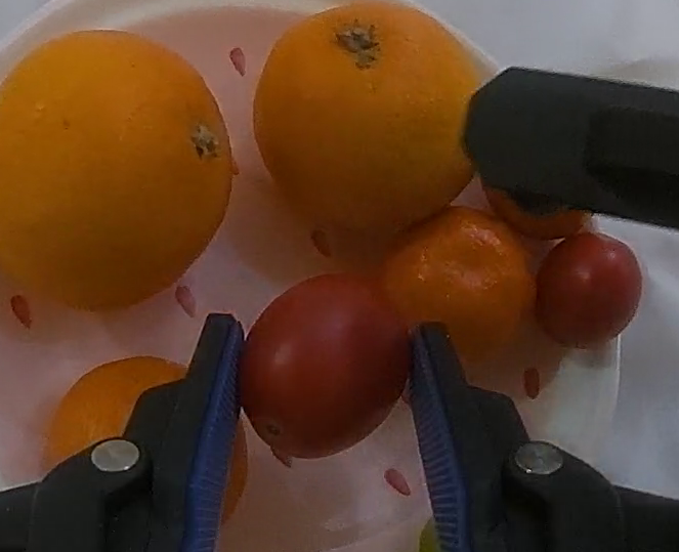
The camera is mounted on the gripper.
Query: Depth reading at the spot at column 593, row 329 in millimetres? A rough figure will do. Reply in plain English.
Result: Approximately 165 millimeters.
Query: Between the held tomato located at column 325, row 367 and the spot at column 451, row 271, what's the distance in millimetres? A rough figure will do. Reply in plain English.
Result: Looks like 58 millimeters.
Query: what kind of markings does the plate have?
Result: it has small red or pink teardrop-shaped marks scattered over it.
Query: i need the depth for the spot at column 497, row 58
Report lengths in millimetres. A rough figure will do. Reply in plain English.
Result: The camera is 203 millimeters from the spot at column 497, row 58.
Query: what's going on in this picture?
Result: a black and blue gripper is holding a red tomato over a pale plate with oranges, smaller orange citrus fruits and another small tomato.
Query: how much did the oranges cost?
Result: can't tell from the photo
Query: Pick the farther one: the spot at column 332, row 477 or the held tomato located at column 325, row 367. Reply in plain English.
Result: It's the spot at column 332, row 477.
